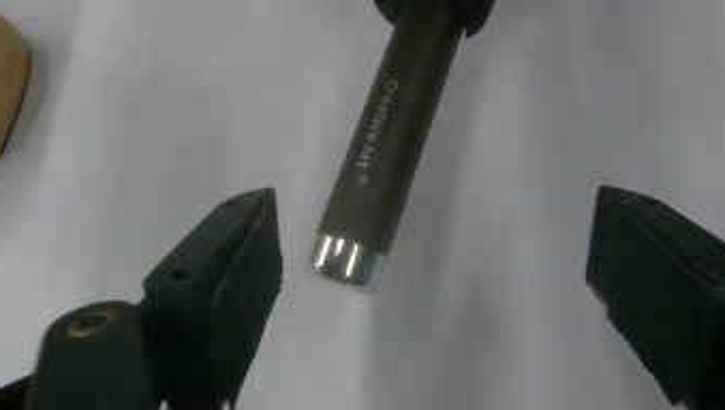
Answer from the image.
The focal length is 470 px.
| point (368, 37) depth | 0.174 m. |
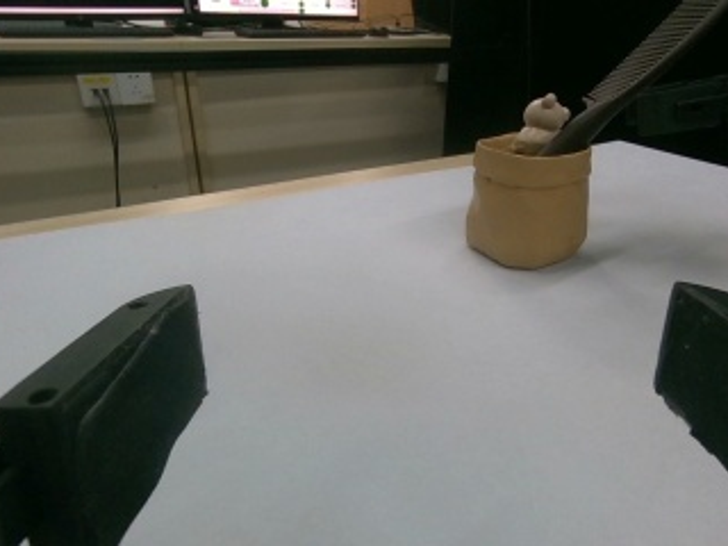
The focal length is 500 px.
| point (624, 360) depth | 0.244 m. |
